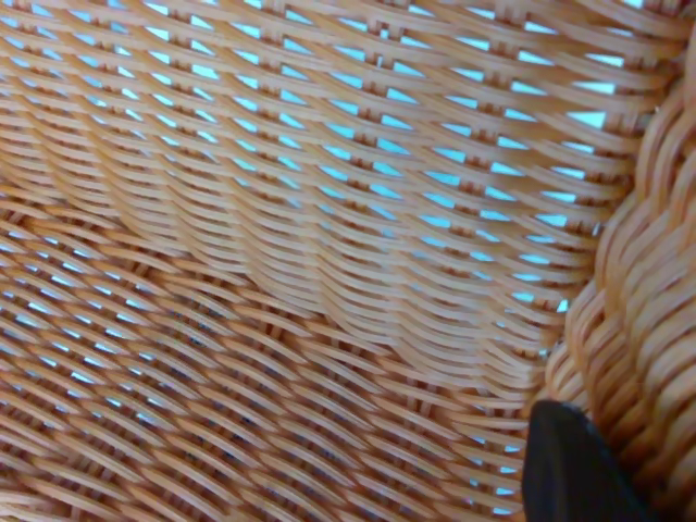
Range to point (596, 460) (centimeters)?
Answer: around 9.7 centimeters
